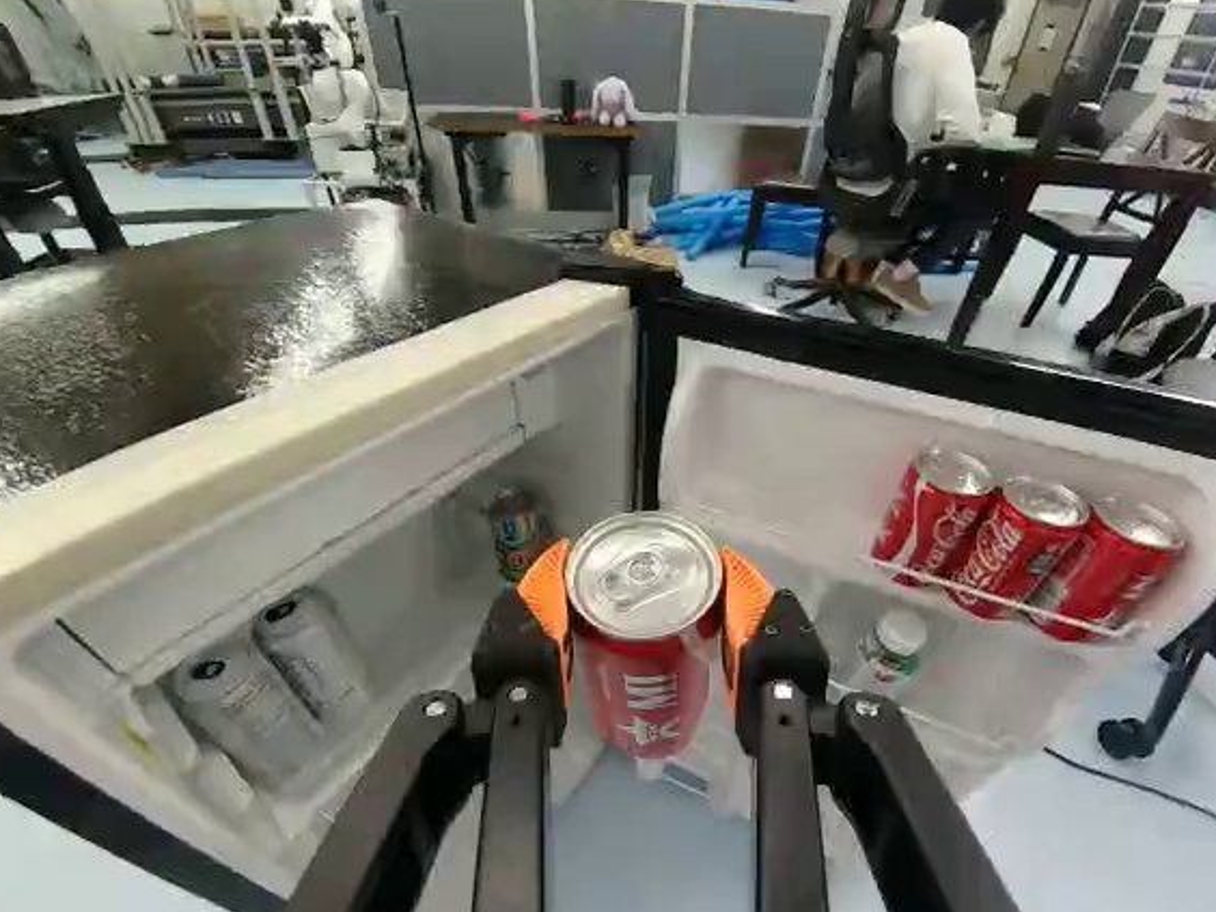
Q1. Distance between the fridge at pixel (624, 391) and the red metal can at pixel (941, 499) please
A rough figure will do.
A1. 0.28 metres

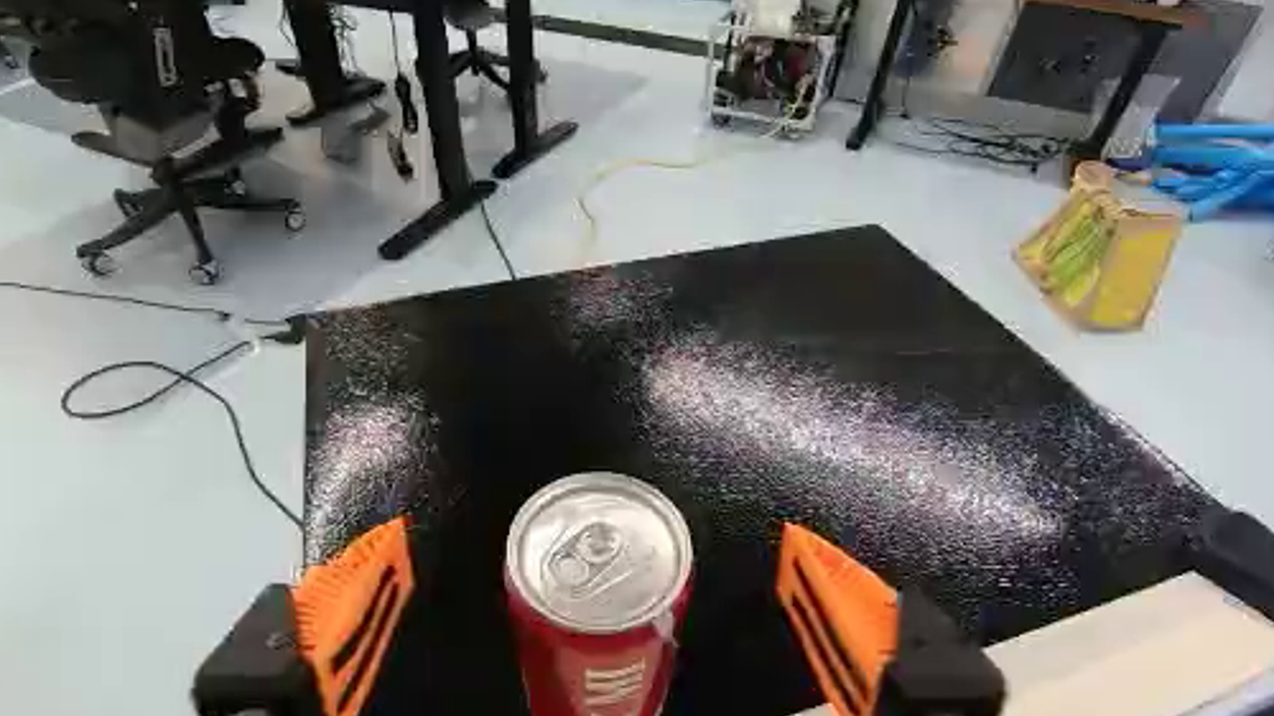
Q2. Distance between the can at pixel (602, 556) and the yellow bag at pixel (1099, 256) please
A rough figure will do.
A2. 2.19 metres

